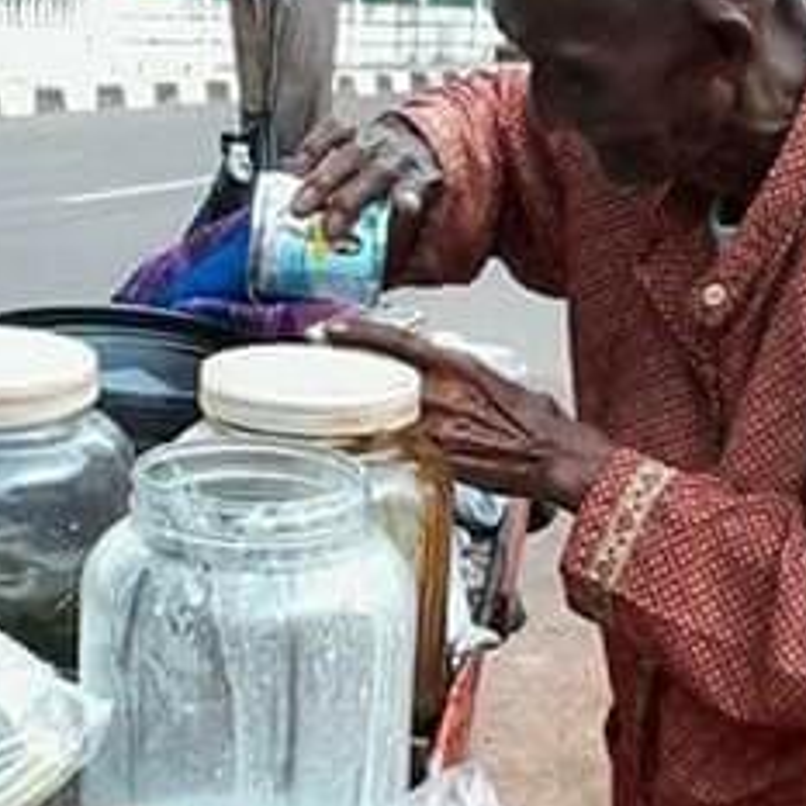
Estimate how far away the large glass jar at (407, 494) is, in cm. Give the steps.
Edges: (201, 364), (447, 678)
True size ≈ 24.8 cm
Size in the image = √((447 - 201)² + (678 - 364)²) = 399 px
Focal length ≈ 1940 px
Distance = focal length · true size / size in the image = 1940 · 24.8 / 399 = 120.6 cm
